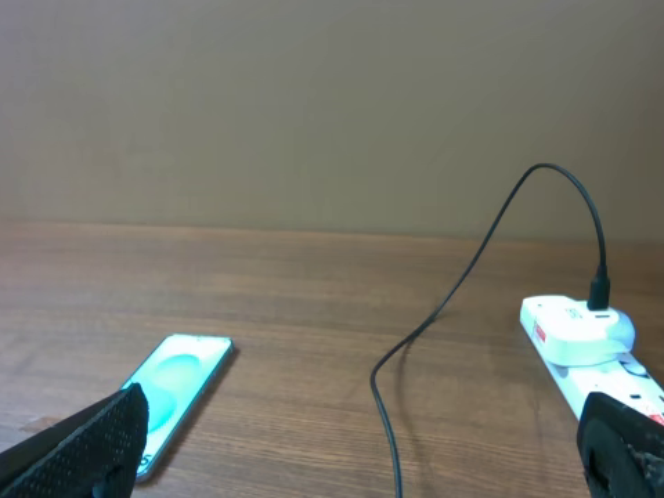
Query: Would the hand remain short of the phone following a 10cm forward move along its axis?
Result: Yes
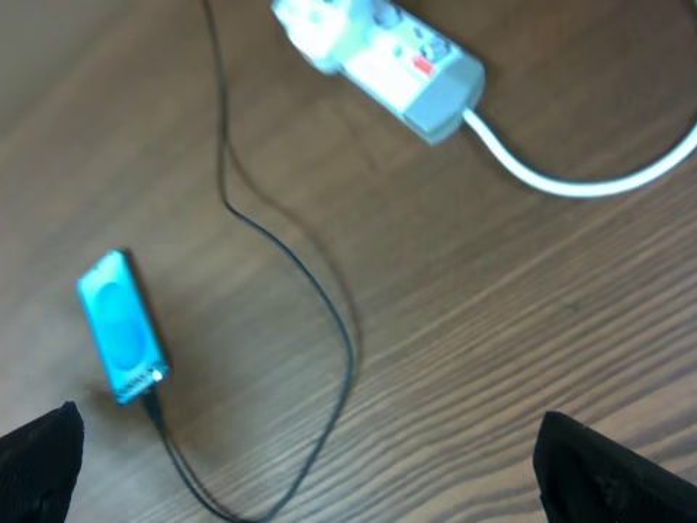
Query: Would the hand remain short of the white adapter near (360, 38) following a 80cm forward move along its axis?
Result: No
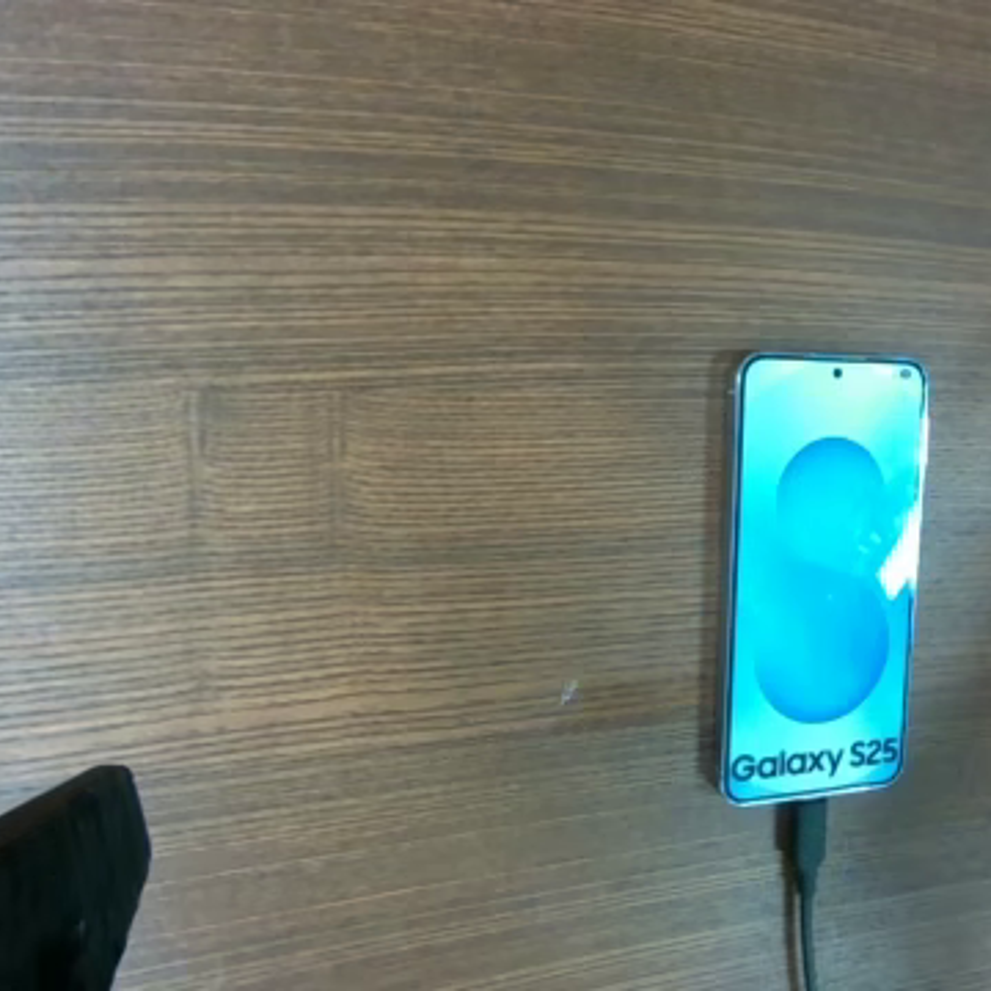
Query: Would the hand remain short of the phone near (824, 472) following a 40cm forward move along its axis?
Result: No
